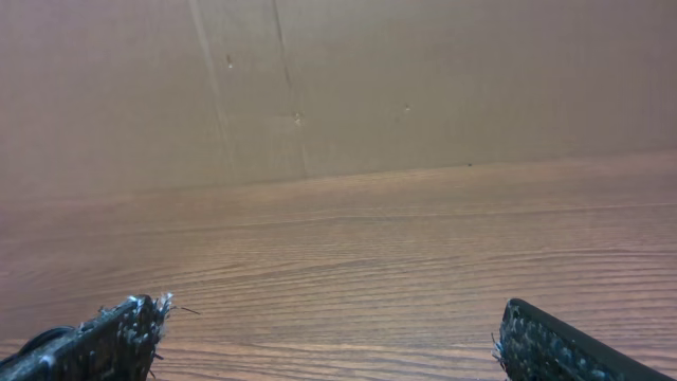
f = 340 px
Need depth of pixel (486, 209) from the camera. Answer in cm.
Its depth is about 47 cm.
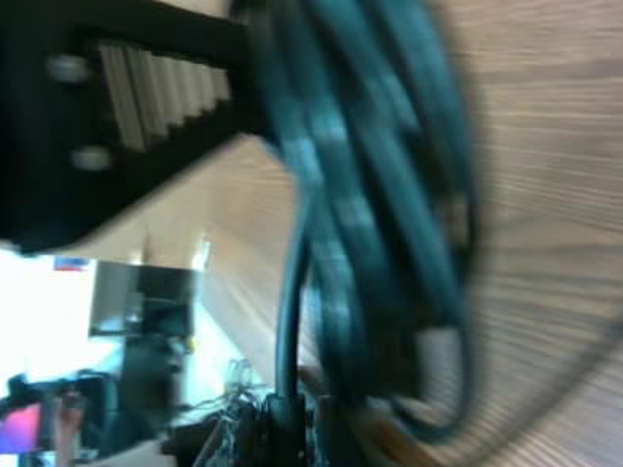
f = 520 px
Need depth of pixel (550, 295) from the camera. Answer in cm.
Its depth is about 30 cm.
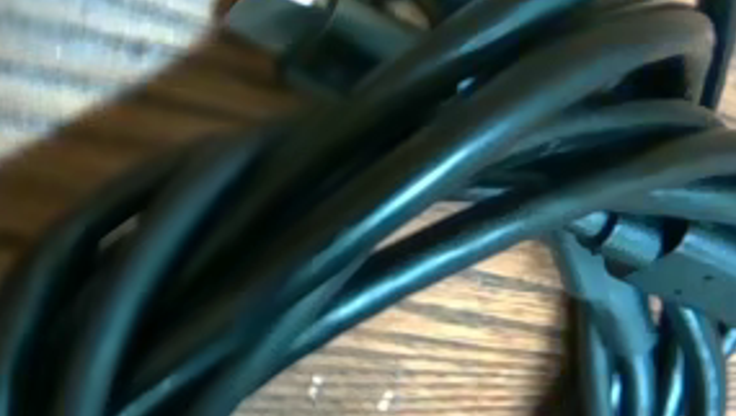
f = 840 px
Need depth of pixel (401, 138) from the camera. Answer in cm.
Its depth is about 9 cm.
